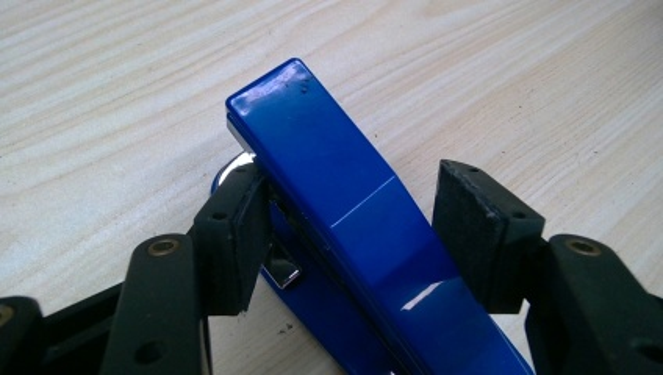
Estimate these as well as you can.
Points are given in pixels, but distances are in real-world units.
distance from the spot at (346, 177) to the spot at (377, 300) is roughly 0.031 m
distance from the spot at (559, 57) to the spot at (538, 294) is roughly 0.161 m
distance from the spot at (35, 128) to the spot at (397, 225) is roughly 0.144 m
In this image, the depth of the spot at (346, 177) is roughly 0.084 m.
